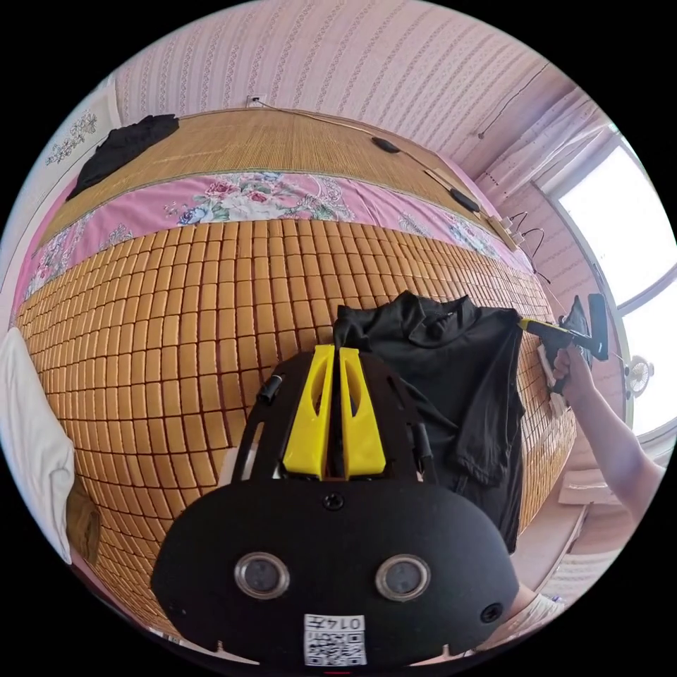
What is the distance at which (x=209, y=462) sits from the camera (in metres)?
0.17

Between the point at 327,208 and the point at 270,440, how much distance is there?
0.40 m

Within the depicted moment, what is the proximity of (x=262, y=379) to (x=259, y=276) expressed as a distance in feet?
0.46

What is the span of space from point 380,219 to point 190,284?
1.232 ft

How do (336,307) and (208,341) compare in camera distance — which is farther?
(336,307)

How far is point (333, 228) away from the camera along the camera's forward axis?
0.32 metres

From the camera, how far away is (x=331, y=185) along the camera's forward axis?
368 millimetres

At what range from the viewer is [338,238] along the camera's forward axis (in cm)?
31.2

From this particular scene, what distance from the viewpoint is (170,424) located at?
6.38 inches

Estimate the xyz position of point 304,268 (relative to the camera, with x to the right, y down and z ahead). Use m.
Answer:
(-0.053, -0.114, 0.277)

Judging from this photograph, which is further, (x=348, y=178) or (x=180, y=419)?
(x=348, y=178)

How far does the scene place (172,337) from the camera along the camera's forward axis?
7.49 inches

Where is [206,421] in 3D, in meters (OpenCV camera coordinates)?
(-0.146, 0.083, 0.179)

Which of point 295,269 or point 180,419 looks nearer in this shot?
point 180,419

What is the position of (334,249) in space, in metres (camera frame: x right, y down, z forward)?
(-0.009, -0.157, 0.302)

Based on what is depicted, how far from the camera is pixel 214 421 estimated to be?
7.17 inches

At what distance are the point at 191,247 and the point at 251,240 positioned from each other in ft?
0.32

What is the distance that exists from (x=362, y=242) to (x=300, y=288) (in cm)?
15.3

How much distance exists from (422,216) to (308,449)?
0.58 meters

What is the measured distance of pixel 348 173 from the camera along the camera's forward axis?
15.97 inches

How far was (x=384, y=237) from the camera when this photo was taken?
13.74 inches

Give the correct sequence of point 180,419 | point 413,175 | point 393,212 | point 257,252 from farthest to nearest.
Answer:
point 413,175 > point 393,212 > point 257,252 > point 180,419

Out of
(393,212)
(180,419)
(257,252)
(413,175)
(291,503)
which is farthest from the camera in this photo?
(413,175)
